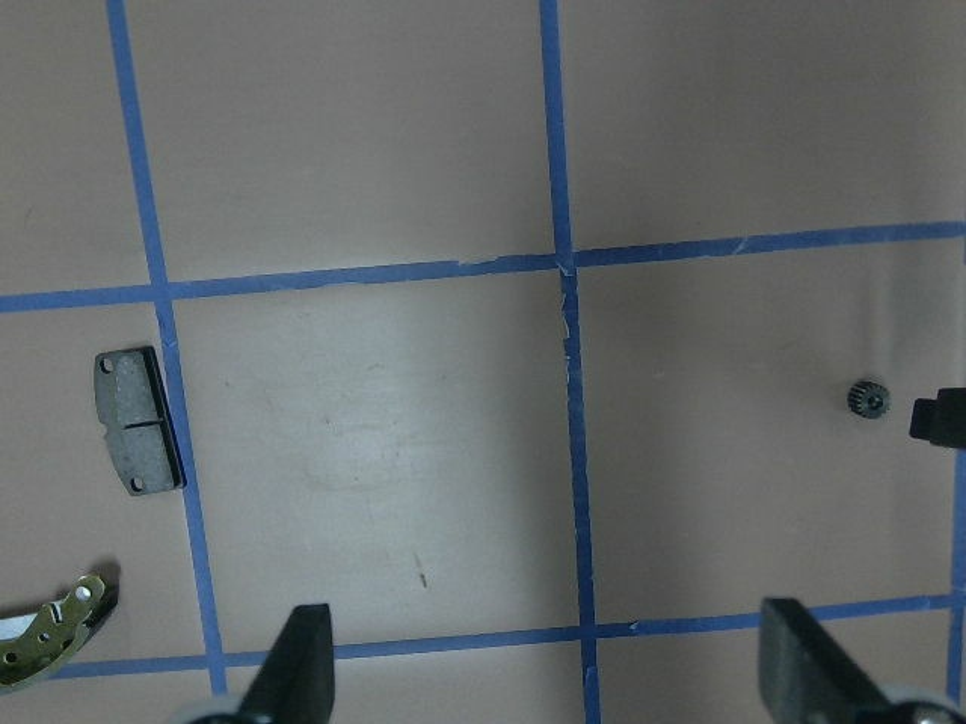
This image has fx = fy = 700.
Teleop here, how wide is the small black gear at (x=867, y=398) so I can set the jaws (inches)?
1.0 inches
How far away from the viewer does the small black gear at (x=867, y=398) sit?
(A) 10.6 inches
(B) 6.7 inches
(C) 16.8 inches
(C)
